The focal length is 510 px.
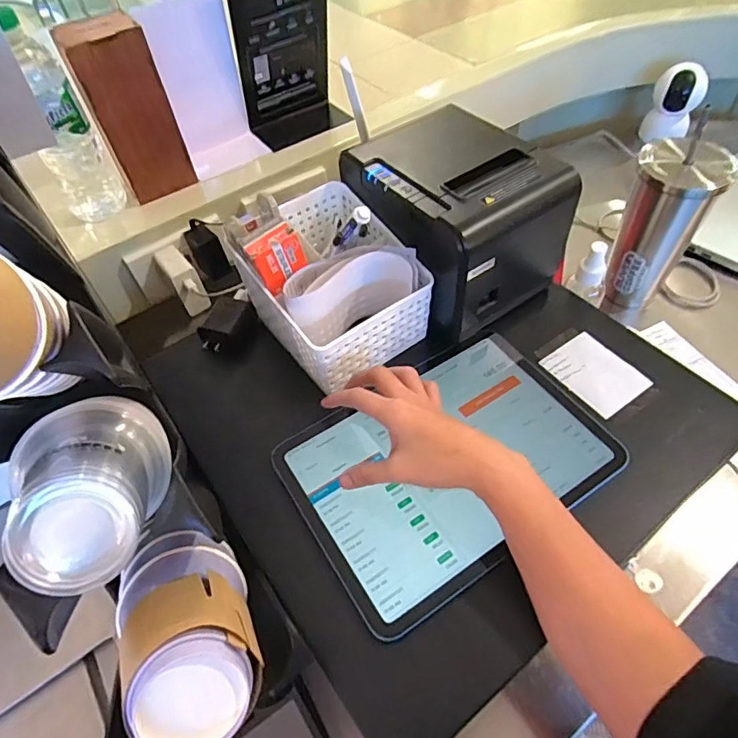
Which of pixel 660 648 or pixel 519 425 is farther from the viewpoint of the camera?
pixel 519 425

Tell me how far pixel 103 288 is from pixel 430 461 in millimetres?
455

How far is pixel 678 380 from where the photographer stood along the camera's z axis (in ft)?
1.51

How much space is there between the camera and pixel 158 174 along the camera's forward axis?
588 mm

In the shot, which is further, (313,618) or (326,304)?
(326,304)

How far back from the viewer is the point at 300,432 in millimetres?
445

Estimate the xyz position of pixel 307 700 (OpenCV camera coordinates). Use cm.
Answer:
(-4.8, 26.3, 40.2)

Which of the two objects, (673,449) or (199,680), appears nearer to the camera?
(199,680)

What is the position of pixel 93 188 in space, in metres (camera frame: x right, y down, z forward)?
(-0.304, -0.200, 0.561)

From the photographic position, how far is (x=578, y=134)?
93.0 centimetres

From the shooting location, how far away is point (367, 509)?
0.40 metres

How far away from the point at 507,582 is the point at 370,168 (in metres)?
0.36

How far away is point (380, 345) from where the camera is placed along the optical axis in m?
0.47

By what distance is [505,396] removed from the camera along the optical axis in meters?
0.45

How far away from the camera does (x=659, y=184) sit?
525mm

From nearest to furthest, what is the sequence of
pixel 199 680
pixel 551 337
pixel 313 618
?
pixel 199 680, pixel 313 618, pixel 551 337

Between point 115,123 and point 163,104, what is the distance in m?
0.05

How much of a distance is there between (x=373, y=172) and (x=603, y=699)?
430 mm

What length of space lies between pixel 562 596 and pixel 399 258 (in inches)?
11.45

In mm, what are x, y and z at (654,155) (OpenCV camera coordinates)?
(294, -220, 523)

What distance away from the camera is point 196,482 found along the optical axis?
1.399ft

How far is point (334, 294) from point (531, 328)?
200mm

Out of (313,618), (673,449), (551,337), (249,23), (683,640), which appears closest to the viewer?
(683,640)
